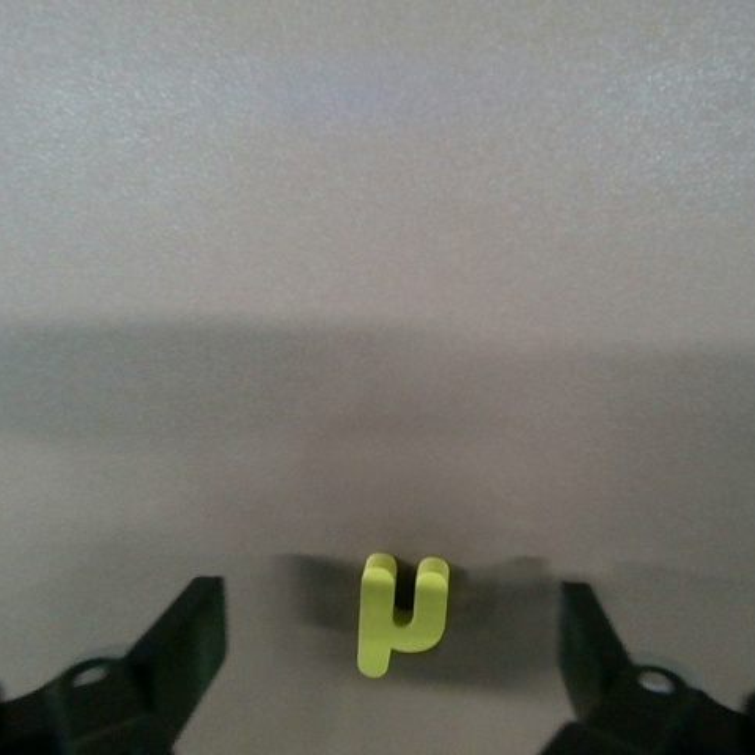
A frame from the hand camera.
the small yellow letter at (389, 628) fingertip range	0.004 m
